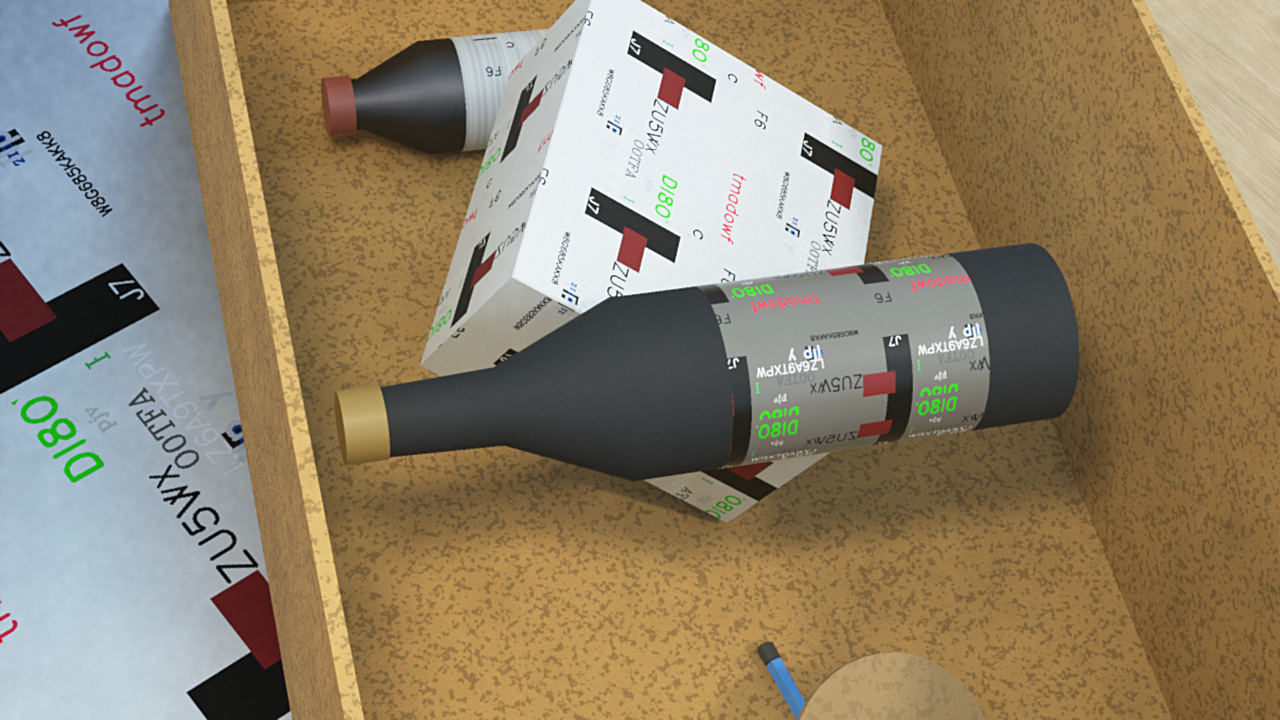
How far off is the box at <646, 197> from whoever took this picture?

Somewhere near 964 mm.

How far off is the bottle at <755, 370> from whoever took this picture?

Somewhere near 860 mm.

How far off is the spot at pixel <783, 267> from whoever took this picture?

Somewhere near 991 mm.

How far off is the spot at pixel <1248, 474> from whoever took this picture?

Somewhere near 905 mm.

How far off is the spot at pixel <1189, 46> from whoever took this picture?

Somewhere near 2564 mm.

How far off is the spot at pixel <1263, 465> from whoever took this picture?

Somewhere near 892 mm.

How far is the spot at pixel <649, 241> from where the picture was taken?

It's roughly 953 mm from the lens.

